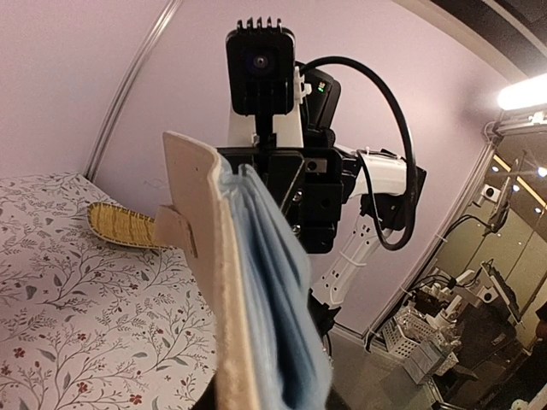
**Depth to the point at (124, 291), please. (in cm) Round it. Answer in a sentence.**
The depth of the point at (124, 291) is 48 cm.

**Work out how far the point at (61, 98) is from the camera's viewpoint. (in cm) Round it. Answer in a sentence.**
In camera coordinates, the point at (61, 98) has a depth of 59 cm.

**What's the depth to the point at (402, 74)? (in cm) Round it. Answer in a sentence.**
From where the picture was taken, the point at (402, 74) is about 69 cm away.

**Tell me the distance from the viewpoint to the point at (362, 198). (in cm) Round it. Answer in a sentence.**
The range from the camera to the point at (362, 198) is 51 cm.

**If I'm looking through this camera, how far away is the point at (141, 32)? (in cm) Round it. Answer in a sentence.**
The estimated depth of the point at (141, 32) from the camera is 72 cm.

